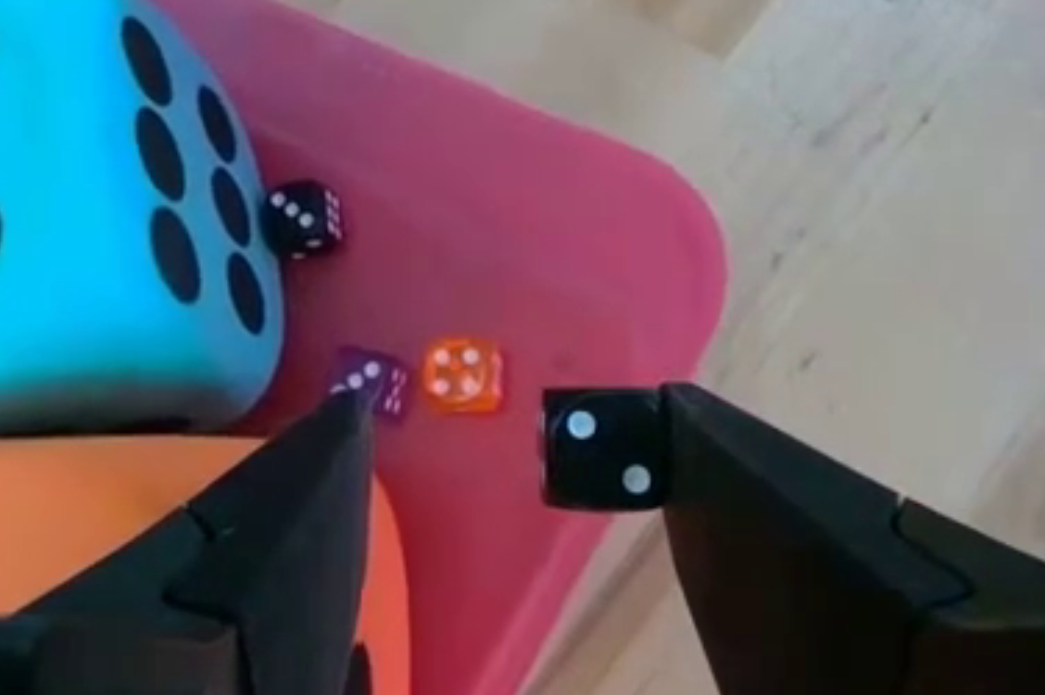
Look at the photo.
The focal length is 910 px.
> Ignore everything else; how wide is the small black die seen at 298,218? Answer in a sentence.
That'd be about 17 mm.
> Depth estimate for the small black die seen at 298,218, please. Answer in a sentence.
It's 198 mm away.
